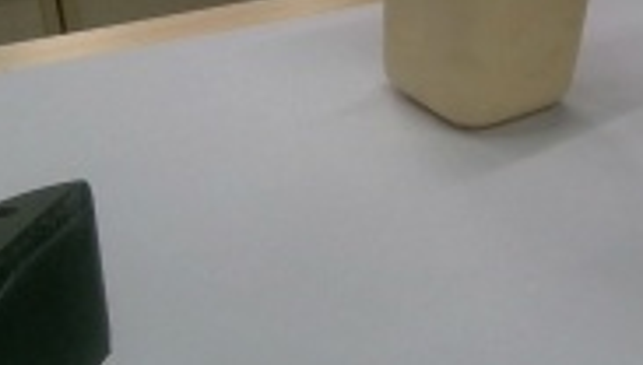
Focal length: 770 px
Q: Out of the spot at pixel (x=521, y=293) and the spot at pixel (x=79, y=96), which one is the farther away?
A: spot at pixel (x=79, y=96)
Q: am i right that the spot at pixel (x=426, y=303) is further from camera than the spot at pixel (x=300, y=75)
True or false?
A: false
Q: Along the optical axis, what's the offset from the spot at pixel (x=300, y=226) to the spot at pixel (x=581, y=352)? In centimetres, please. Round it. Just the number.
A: -6
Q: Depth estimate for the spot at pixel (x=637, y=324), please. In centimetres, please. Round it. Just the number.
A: 26
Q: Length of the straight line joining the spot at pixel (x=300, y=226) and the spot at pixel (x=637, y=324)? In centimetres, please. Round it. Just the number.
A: 13
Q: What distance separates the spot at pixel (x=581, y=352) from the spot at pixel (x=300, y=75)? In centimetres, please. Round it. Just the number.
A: 24
